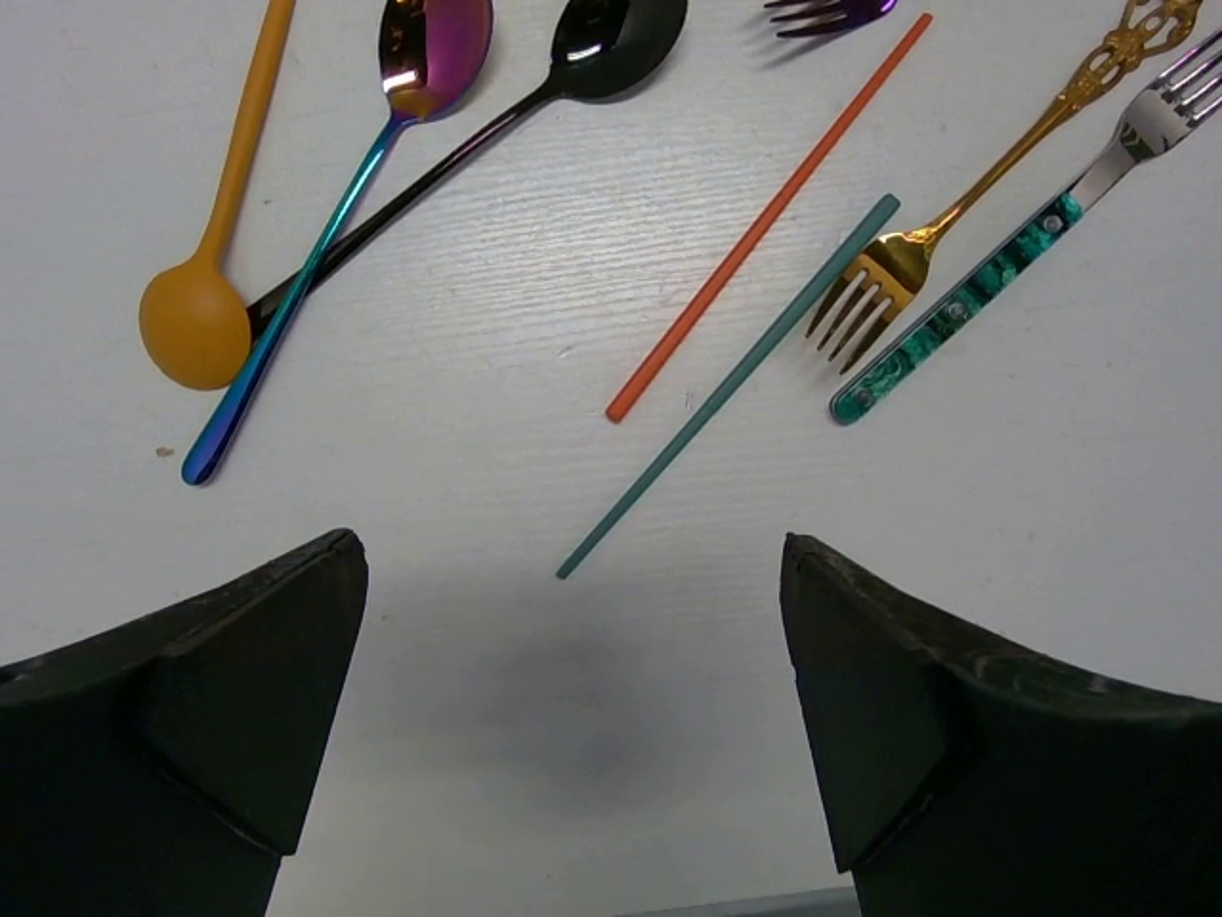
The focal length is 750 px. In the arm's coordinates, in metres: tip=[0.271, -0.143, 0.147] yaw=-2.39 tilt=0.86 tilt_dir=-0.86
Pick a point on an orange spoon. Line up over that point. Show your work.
Orange spoon: pixel (193, 314)
Where the gripper would land: (566, 498)
Gap right in the picture ~ -0.134 m
Gap up in the picture ~ 0.066 m
Picture right, in the arm's axes = (cos(yaw), sin(yaw)) = (cos(-2.39), sin(-2.39)) = (-0.731, -0.683)
Picture up, in the arm's axes = (-sin(yaw), cos(yaw)) = (0.683, -0.731)
Move = gap right * picture right + gap up * picture up = -0.134 * (-0.731, -0.683) + 0.066 * (0.683, -0.731) = (0.143, 0.043) m
New position = tip + move = (0.271, -0.143) + (0.143, 0.043) = (0.414, -0.100) m
Length of the move = sqrt(0.143**2 + 0.043**2) = 0.149 m
Already lined up (within 0.02 m)? 0.149 >= 0.02, so no
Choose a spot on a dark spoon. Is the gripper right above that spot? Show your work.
Dark spoon: pixel (613, 42)
Where the gripper would land: (566, 498)
Gap right in the picture ~ 0.016 m
Gap up in the picture ~ 0.159 m
Picture right, in the arm's axes = (cos(yaw), sin(yaw)) = (cos(-2.39), sin(-2.39)) = (-0.731, -0.683)
Picture up, in the arm's axes = (-sin(yaw), cos(yaw)) = (0.683, -0.731)
Move = gap right * picture right + gap up * picture up = 0.016 * (-0.731, -0.683) + 0.159 * (0.683, -0.731) = (0.097, -0.127) m
New position = tip + move = (0.271, -0.143) + (0.097, -0.127) = (0.368, -0.270) m
Length of the move = sqrt(0.097**2 + (-0.127)**2) = 0.160 m
Lined up (within 0.02 m)? 0.160 >= 0.02, so no
